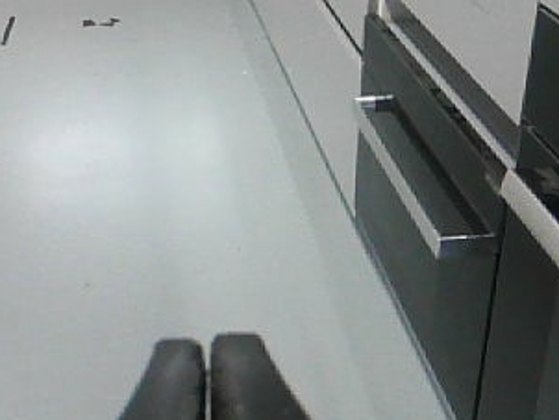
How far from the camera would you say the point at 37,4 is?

~3.186 m

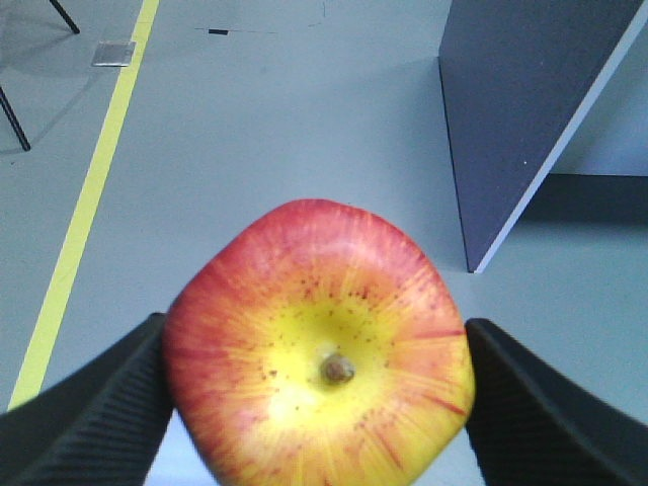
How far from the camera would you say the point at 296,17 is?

~1.726 m

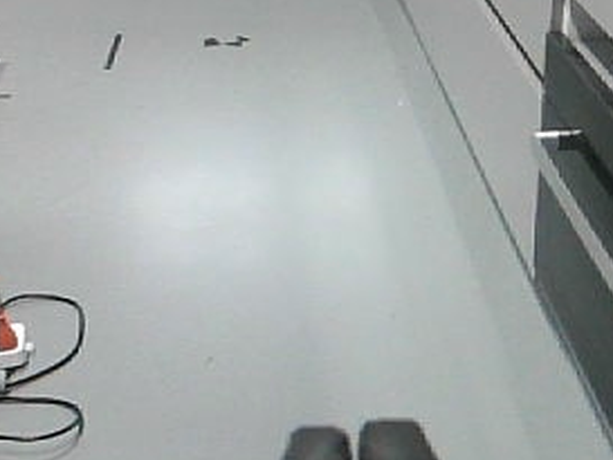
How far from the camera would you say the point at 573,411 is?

~1.586 m

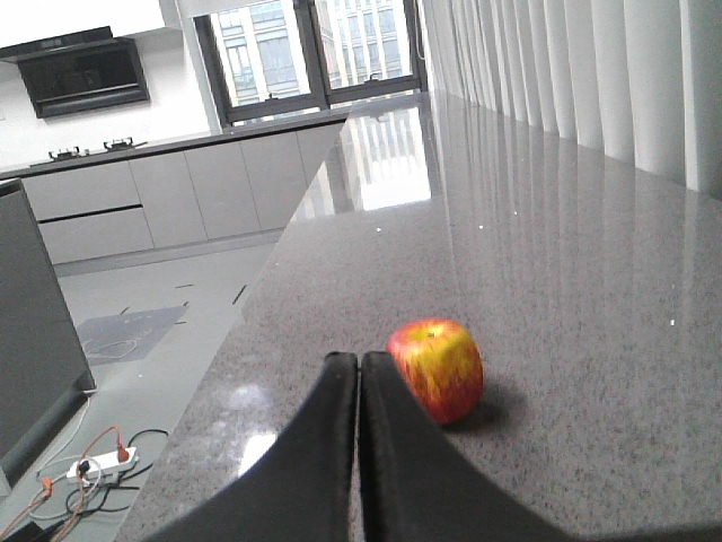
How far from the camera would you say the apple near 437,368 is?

~0.390 m

